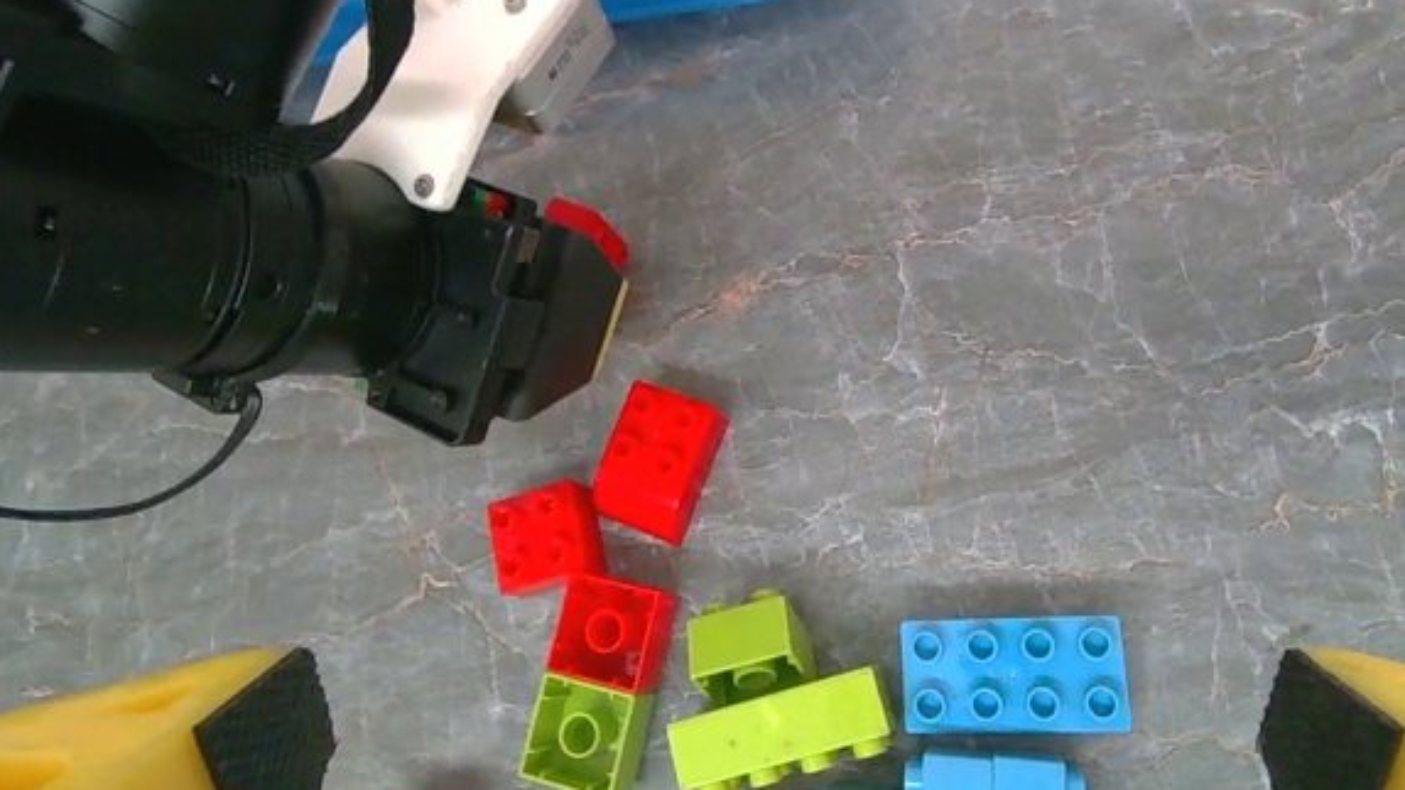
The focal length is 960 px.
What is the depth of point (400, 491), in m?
0.358
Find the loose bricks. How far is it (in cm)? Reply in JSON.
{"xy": [1013, 673], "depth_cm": 27.7}
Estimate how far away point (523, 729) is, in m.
0.322
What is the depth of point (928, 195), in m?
0.350
